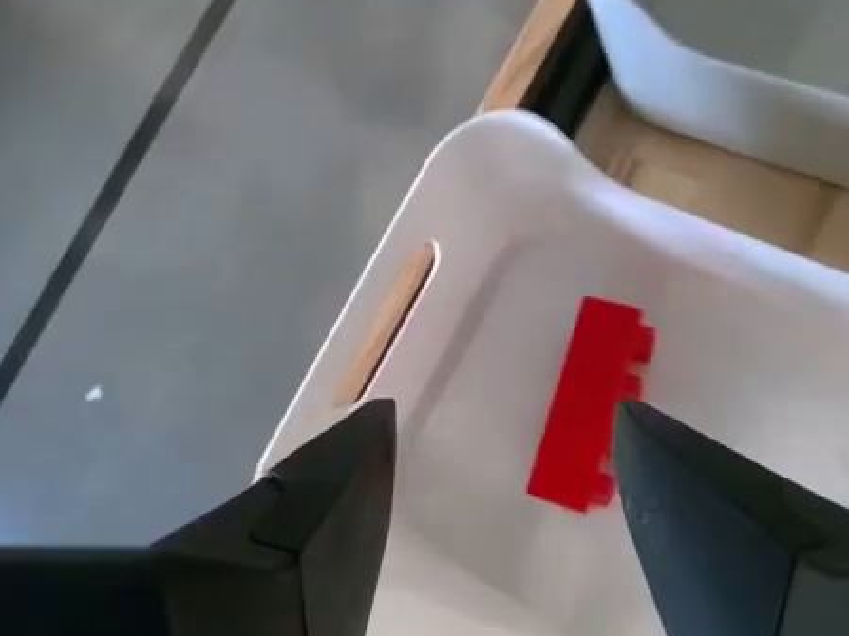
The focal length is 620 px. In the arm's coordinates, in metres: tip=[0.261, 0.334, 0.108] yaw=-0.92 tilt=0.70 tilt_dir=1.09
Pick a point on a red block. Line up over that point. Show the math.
Red block: at (585, 405)
Where the gripper would land: (585, 458)
Offset right in the picture: about 0.002 m
Offset up in the picture: about 0.015 m
Picture right, in the arm's axes = (cos(yaw), sin(yaw)) = (cos(-0.92), sin(-0.92)) = (0.606, -0.796)
Picture up, in the arm's axes = (-sin(yaw), cos(yaw)) = (0.796, 0.606)
Move = offset right * picture right + offset up * picture up = 0.002 * (0.606, -0.796) + 0.015 * (0.796, 0.606) = (0.013, 0.007) m
New position = tip + move = (0.261, 0.334) + (0.013, 0.007) = (0.274, 0.341) m
Distance to move = sqrt(0.013^2 + 0.007^2) = 0.015 m
Lined up to begin with (within 0.02 m)? 0.015 < 0.02, so yes
